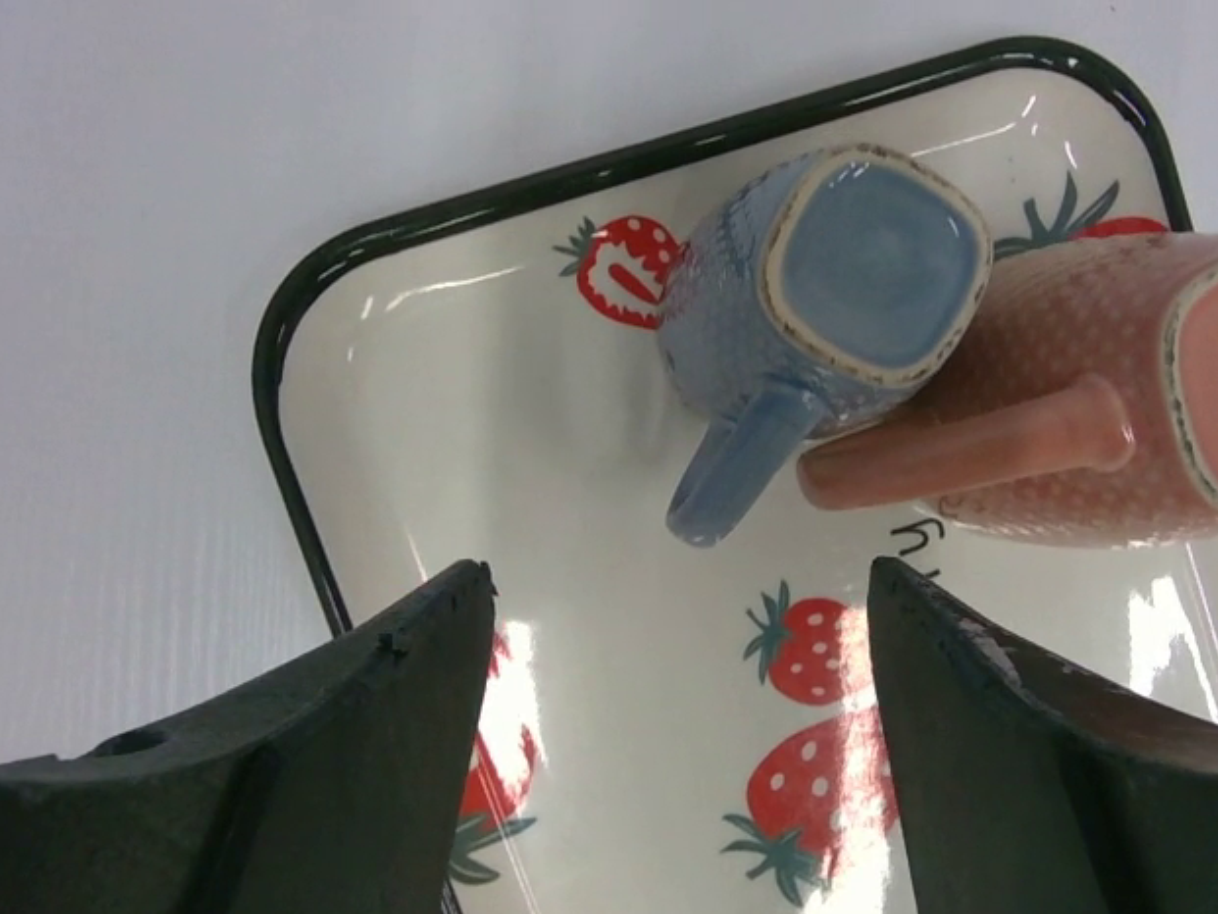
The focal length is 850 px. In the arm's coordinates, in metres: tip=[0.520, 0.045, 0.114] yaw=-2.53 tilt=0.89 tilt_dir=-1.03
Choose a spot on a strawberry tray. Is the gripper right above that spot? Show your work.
Strawberry tray: at (481, 436)
Spot straight below the gripper: (650, 541)
Offset right in the image ≈ -0.047 m
Offset up in the image ≈ 0.029 m
Image right, in the arm's axes = (cos(yaw), sin(yaw)) = (cos(-2.53), sin(-2.53)) = (-0.819, -0.574)
Image up, in the arm's axes = (-sin(yaw), cos(yaw)) = (0.574, -0.819)
Move = offset right * image right + offset up * image up = -0.047 * (-0.819, -0.574) + 0.029 * (0.574, -0.819) = (0.055, 0.003) m
Goal = tip + move = (0.520, 0.045) + (0.055, 0.003) = (0.575, 0.048) m
Distance to move = sqrt(0.055^2 + 0.003^2) = 0.055 m
Lined up (within 0.02 m)? 0.055 >= 0.02, so no
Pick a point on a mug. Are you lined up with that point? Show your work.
Mug: at (1167, 401)
Spot straight below the gripper: (650, 541)
Offset right in the image ≈ 0.087 m
Offset up in the image ≈ 0.030 m
Image right, in the arm's axes = (cos(yaw), sin(yaw)) = (cos(-2.53), sin(-2.53)) = (-0.819, -0.574)
Image up, in the arm's axes = (-sin(yaw), cos(yaw)) = (0.574, -0.819)
Move = offset right * image right + offset up * image up = 0.087 * (-0.819, -0.574) + 0.030 * (0.574, -0.819) = (-0.054, -0.075) m
Goal = tip + move = (0.520, 0.045) + (-0.054, -0.075) = (0.466, -0.030) m
Distance to move = sqrt((-0.054)^2 + (-0.075)^2) = 0.092 m
Lined up (within 0.02 m)? 0.092 >= 0.02, so no
